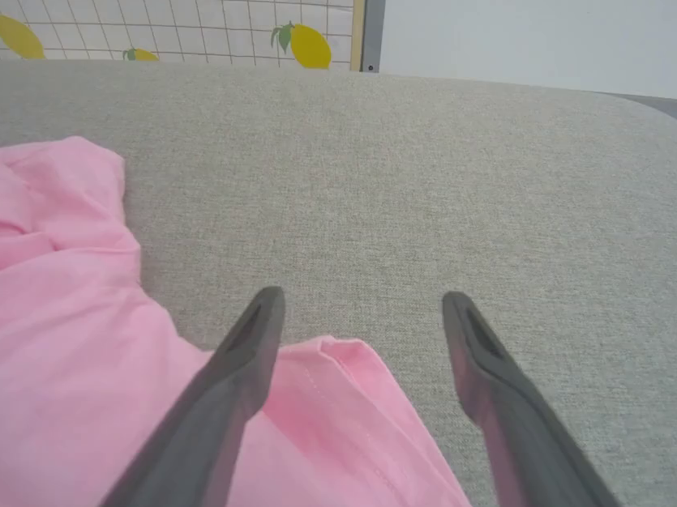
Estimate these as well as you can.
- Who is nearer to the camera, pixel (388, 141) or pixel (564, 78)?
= pixel (388, 141)
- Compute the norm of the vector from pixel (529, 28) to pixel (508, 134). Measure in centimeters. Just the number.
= 87.3
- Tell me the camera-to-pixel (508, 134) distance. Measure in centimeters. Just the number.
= 28.8
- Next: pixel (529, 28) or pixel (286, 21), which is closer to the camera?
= pixel (286, 21)
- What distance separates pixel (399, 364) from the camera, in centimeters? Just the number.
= 15.3
